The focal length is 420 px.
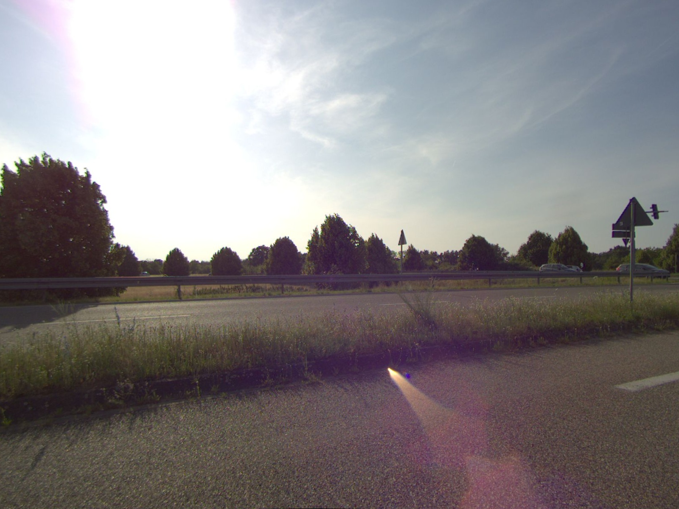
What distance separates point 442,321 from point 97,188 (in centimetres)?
1573

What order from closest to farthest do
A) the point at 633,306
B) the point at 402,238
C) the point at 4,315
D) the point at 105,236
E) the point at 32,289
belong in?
the point at 4,315, the point at 633,306, the point at 32,289, the point at 105,236, the point at 402,238

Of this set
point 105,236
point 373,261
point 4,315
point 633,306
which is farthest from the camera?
point 373,261

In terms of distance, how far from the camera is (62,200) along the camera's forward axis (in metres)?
16.9

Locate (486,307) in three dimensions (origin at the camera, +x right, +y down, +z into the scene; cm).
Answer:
(289, 101, 837)

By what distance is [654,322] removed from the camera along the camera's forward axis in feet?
31.7

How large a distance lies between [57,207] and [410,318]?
14693 millimetres

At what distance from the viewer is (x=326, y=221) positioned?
29104mm

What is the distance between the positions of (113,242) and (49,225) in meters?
3.57

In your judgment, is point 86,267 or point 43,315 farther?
point 86,267

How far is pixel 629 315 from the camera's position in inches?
384

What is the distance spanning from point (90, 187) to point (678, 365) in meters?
18.7

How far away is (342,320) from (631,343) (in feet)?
16.7

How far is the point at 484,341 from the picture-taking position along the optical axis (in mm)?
7012

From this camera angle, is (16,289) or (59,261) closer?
(16,289)

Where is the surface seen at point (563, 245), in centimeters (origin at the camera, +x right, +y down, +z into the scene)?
(3660, -140, 7046)

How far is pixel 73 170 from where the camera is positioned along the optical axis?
1632 centimetres

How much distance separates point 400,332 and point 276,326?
1.95 m

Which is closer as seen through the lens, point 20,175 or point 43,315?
point 43,315

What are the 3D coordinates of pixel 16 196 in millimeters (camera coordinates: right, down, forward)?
(-12100, -2093, 15074)

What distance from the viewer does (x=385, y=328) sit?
21.7 ft

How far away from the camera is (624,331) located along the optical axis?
8812 millimetres

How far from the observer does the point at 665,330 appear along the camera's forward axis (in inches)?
356
